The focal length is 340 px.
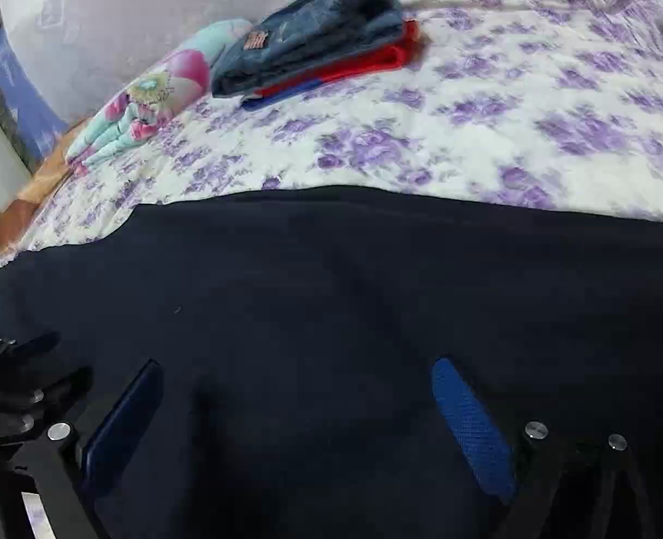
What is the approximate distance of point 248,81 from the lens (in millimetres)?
371

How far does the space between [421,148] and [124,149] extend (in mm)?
606

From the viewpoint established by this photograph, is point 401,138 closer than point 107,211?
Yes

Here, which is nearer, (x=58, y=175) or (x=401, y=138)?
(x=401, y=138)

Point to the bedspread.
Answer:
(515, 113)

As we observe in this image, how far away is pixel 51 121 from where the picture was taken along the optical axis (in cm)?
97.4

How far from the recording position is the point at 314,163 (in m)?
0.217

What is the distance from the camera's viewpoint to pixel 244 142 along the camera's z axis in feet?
1.003

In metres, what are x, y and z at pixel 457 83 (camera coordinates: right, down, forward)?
(0.108, -0.152, 0.234)

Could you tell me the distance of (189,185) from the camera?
0.296 meters

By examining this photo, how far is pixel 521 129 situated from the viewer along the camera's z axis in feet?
0.547

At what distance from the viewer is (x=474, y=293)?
0.391 feet

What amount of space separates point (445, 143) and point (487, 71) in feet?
0.410

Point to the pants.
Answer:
[351, 288]

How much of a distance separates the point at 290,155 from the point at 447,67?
178mm

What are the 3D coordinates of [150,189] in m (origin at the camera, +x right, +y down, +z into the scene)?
(-0.206, -0.092, 0.339)

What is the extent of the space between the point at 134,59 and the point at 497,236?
112.6 cm

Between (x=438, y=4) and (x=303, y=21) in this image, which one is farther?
(x=438, y=4)

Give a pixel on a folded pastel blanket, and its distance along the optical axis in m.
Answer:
[149,102], 0.465 m

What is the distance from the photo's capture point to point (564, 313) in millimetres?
97
